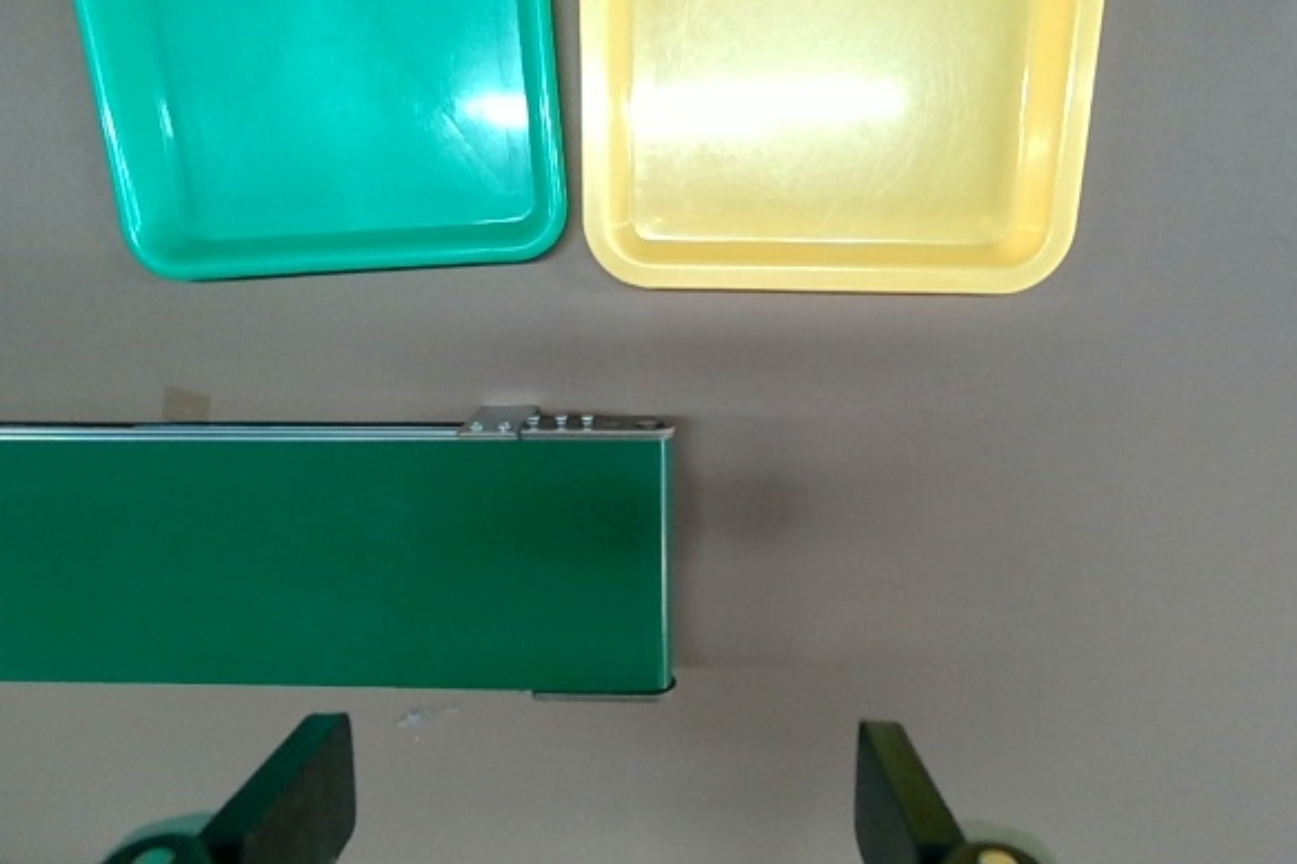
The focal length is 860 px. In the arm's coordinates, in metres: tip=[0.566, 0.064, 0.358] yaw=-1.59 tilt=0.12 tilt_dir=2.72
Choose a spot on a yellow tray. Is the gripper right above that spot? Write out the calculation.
Yellow tray: at (838, 83)
Going straight down, the gripper lands at: (672, 396)
Error right in the image ≈ 0.094 m
Error up in the image ≈ 0.175 m
Image right, in the arm's axes = (cos(yaw), sin(yaw)) = (cos(-1.59), sin(-1.59)) = (-0.019, -1.000)
Image up, in the arm's axes = (-sin(yaw), cos(yaw)) = (1.000, -0.019)
Move = error right · image right + error up · image up = 0.094 · (-0.019, -1.000) + 0.175 · (1.000, -0.019) = (0.173, -0.097) m
New position = tip + move = (0.566, 0.064) + (0.173, -0.097) = (0.739, -0.033) m
Distance to move = √(0.173² + (-0.097)²) = 0.198 m
Lined up (within 0.02 m)? 0.198 ≥ 0.02, so no
